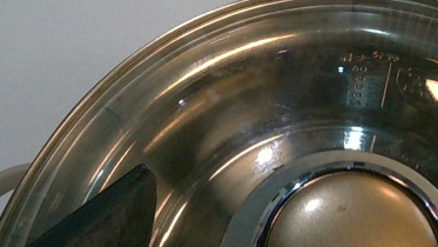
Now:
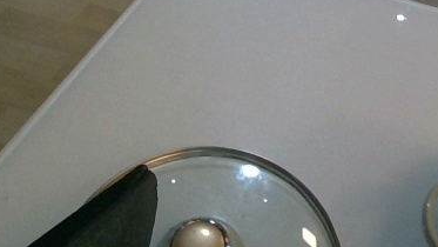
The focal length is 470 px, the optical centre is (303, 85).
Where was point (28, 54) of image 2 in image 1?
out of view
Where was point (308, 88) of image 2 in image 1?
[13, 36]
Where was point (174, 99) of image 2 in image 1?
out of view
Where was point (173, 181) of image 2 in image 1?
out of view
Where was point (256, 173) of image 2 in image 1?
out of view
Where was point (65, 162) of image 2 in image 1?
out of view
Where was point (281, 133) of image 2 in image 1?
out of view
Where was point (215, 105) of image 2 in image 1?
out of view
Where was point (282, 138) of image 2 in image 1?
out of view
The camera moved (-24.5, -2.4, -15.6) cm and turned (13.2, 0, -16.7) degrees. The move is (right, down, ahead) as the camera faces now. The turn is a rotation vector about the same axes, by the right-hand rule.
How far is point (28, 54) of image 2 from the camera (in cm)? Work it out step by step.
Same point in image 1: out of view, so can't triangulate
Estimated depth: about 153.8 cm
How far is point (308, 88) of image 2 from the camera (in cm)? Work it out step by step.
Same point in image 1: (13, 36)
Lens distortion: small
With the camera's turn undone = (13, 36) rotated by (-13.2, 0, 16.7) degrees = (28, 63)
Parallax in x = 28 - 308 = -280 px
Pixels from centre = 28 - 303 = -275 px
Depth = (focal length * move right - pixels from centre * move ahead) / parallax = (470 * (-24.5) - (-275) * (-15.6)) / (-280) = (-11515 - 4290) / (-280) = -15805 / (-280) = 56.4 cm
